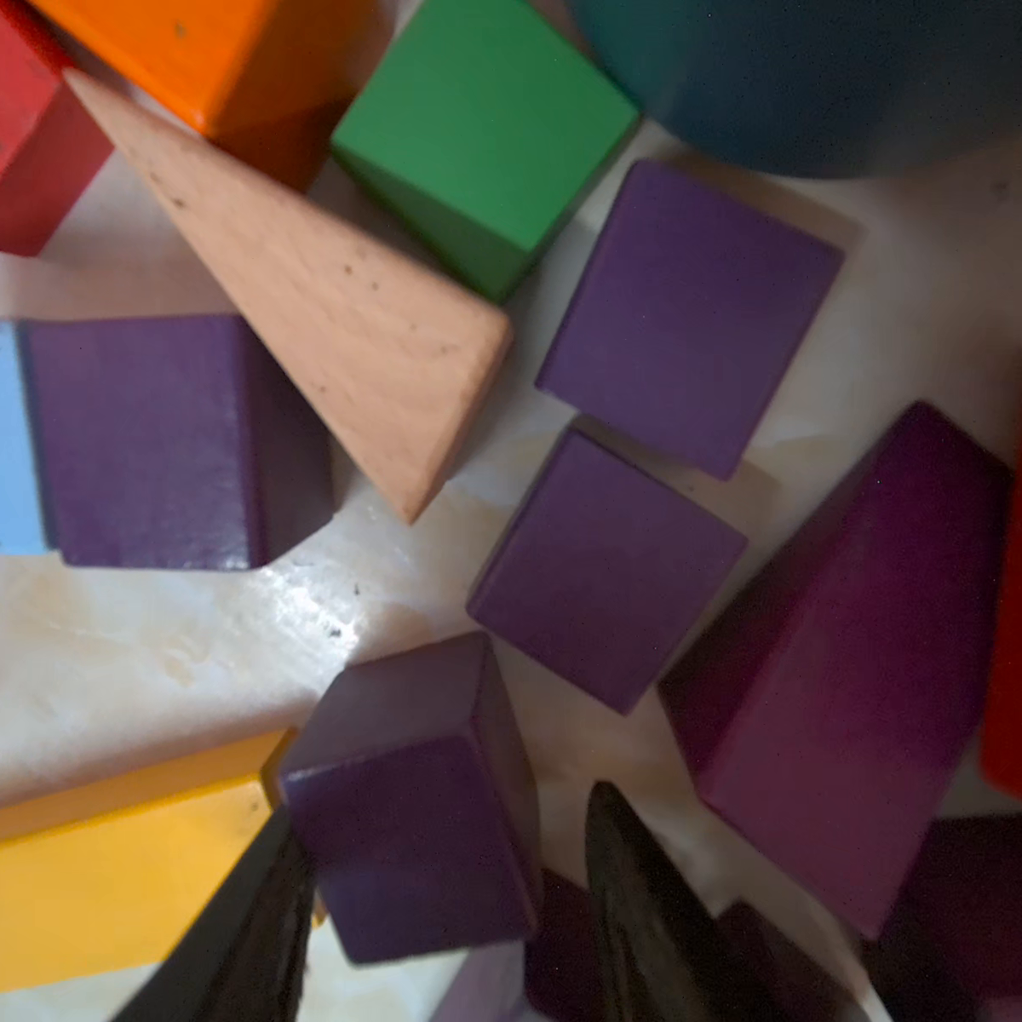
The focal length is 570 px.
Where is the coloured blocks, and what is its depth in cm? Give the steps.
Pixel: (473, 134)
Opposite edges: (385, 58), (578, 206)
Size in the image = √((578 - 385)² + (206 - 58)²) = 243 px
True size ≈ 3.1 cm
Depth = focal length × true size / size in the image = 570 × 3.1 / 243 = 7.3 cm
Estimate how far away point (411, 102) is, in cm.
7.5
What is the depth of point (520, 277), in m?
0.08
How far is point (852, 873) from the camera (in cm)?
7.6
